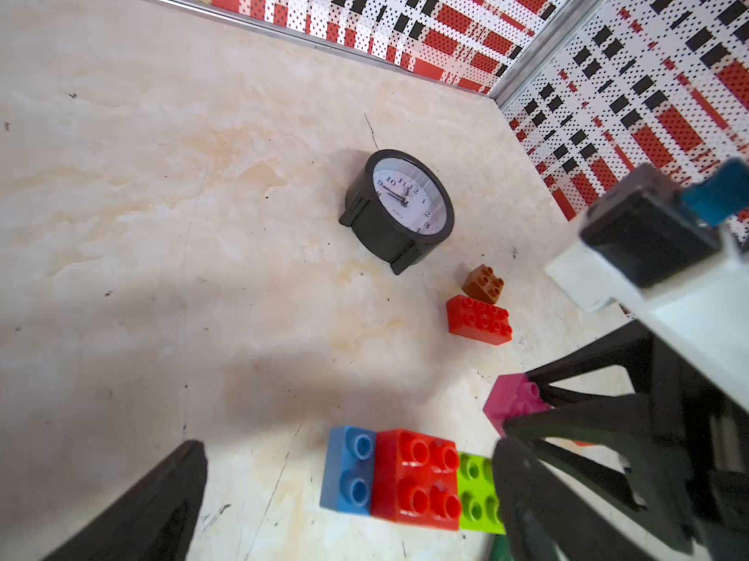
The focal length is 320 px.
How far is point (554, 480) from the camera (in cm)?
7.5
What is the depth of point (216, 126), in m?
0.283
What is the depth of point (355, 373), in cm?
24.2
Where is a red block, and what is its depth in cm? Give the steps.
Location: (415, 460)
Endpoints: (374, 472), (456, 484)
Size in pixels = sqrt((456 - 374)^2 + (484 - 472)^2) = 83 px
True size ≈ 3.8 cm
Depth = focal length * true size / size in pixels = 320 * 3.8 / 83 = 14.7 cm
